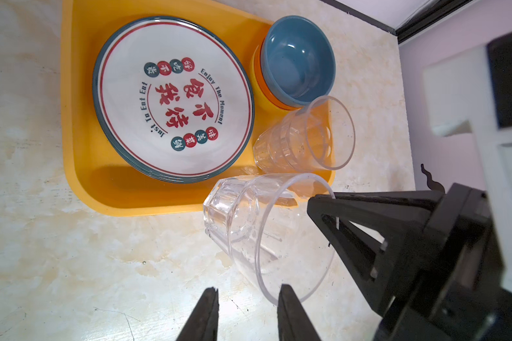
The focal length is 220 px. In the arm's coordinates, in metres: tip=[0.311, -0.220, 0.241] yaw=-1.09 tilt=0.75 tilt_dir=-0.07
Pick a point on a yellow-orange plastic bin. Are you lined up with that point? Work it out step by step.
Yellow-orange plastic bin: pixel (73, 132)
Where the gripper would land if it went straight down: (169, 240)
Error right in the image ~ -0.101 m
Error up in the image ~ 0.105 m
Image right, in the arm's axes = (cos(yaw), sin(yaw)) = (cos(-1.09), sin(-1.09)) = (0.462, -0.887)
Image up, in the arm's axes = (-sin(yaw), cos(yaw)) = (0.887, 0.462)
Move = error right * image right + error up * image up = -0.101 * (0.462, -0.887) + 0.105 * (0.887, 0.462) = (0.046, 0.138) m
New position = tip + move = (0.311, -0.220) + (0.046, 0.138) = (0.357, -0.082) m
Distance to move = sqrt(0.046**2 + 0.138**2) = 0.145 m
Lined up (within 0.02 m)? 0.145 >= 0.02, so no
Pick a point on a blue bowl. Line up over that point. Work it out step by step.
Blue bowl: pixel (297, 60)
Where the gripper would land if it went straight down: (169, 240)
Error right in the image ~ 0.168 m
Error up in the image ~ 0.253 m
Image right, in the arm's axes = (cos(yaw), sin(yaw)) = (cos(-1.09), sin(-1.09)) = (0.462, -0.887)
Image up, in the arm's axes = (-sin(yaw), cos(yaw)) = (0.887, 0.462)
Move = error right * image right + error up * image up = 0.168 * (0.462, -0.887) + 0.253 * (0.887, 0.462) = (0.302, -0.032) m
New position = tip + move = (0.311, -0.220) + (0.302, -0.032) = (0.613, -0.252) m
Distance to move = sqrt(0.302**2 + (-0.032)**2) = 0.304 m
Already lined up (within 0.02 m)? 0.304 >= 0.02, so no
